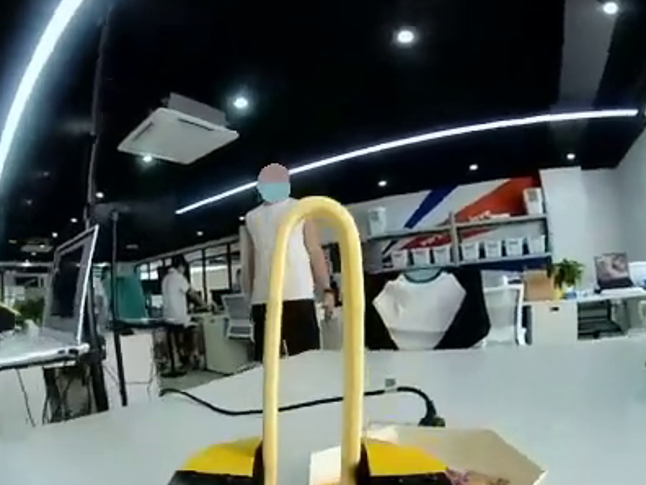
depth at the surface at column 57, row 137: 2.84 m
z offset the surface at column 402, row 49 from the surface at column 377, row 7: 0.49 m
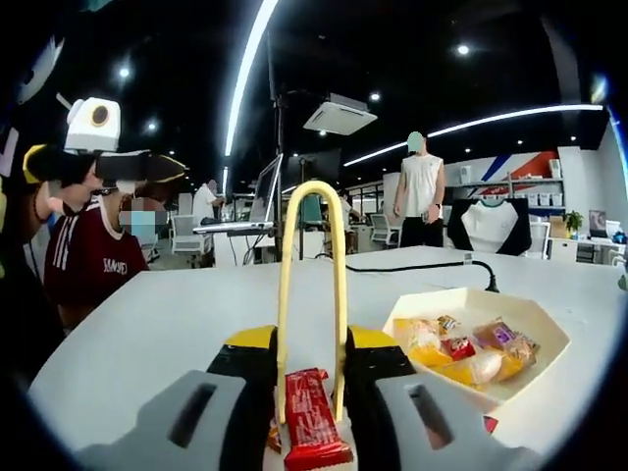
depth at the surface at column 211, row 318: 0.24 m
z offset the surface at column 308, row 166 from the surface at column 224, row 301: 1.64 m
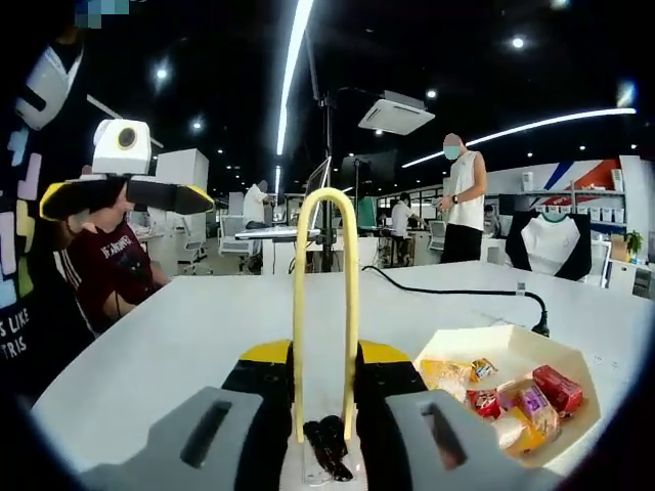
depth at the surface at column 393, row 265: 4.44 m
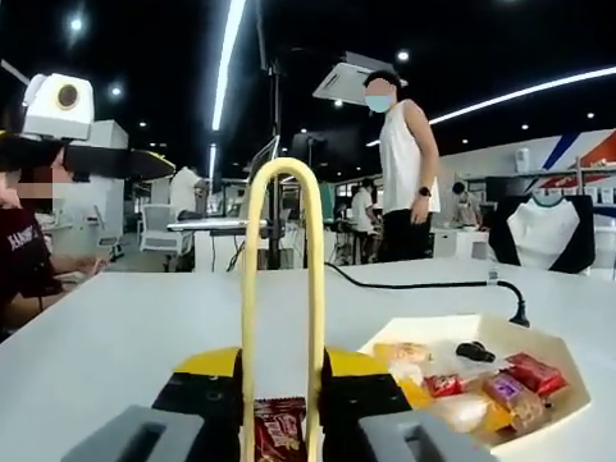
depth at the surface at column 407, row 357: 0.19 m
